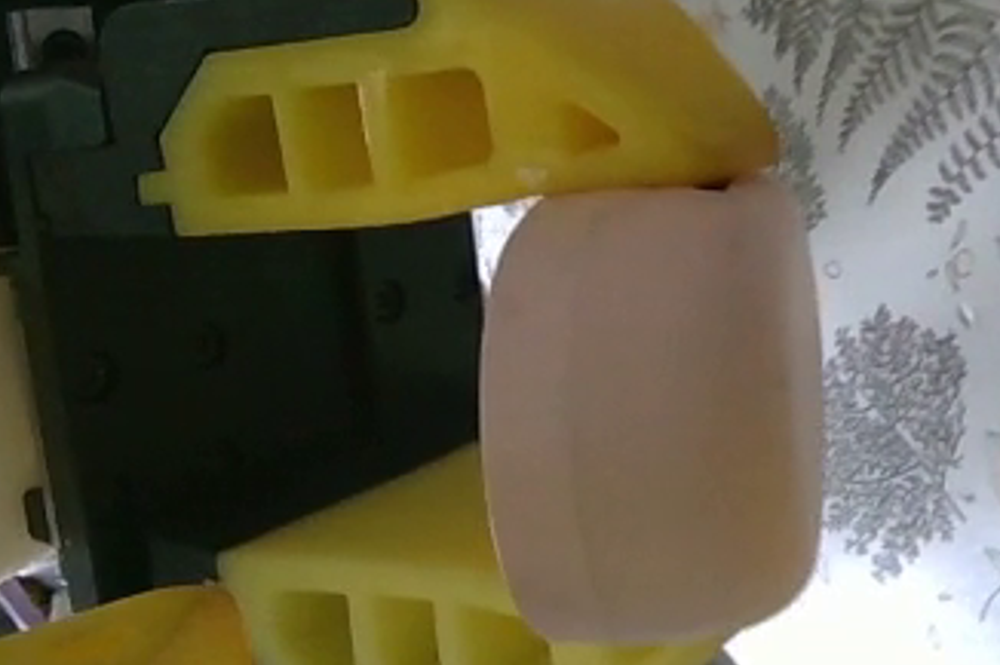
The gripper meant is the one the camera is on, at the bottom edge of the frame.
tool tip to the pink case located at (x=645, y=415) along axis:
1.5 cm
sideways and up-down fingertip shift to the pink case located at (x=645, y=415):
0.2 cm left and 1.0 cm up
